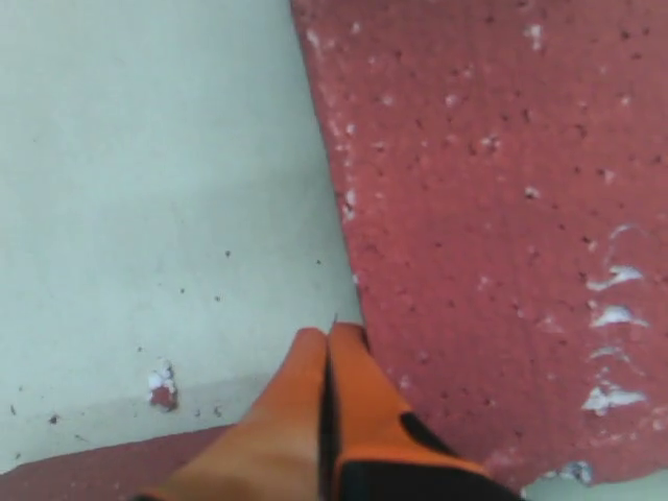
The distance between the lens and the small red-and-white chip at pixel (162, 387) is 15 cm.
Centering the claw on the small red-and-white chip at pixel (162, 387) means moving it 5 cm to the left and 2 cm down.
